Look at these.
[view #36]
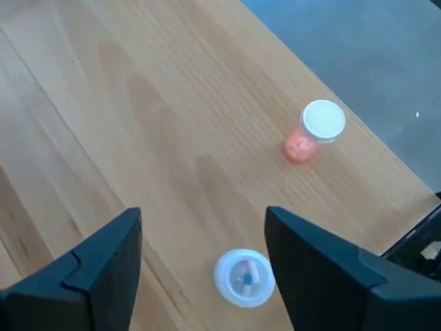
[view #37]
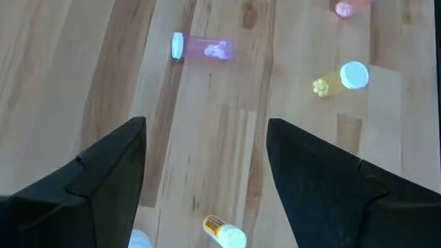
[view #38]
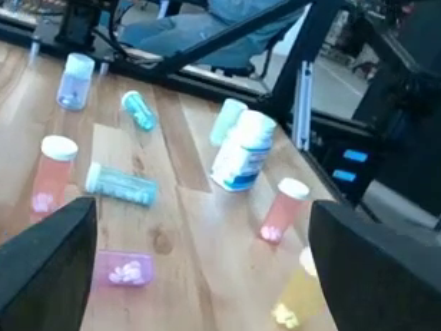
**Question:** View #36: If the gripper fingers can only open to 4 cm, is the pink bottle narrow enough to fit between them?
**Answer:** yes

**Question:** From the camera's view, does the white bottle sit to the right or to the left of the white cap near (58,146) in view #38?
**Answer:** right

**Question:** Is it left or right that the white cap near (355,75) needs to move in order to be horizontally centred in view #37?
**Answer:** left

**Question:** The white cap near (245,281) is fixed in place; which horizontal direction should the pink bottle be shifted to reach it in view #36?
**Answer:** left

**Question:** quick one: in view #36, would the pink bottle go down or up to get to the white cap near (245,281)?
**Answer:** down

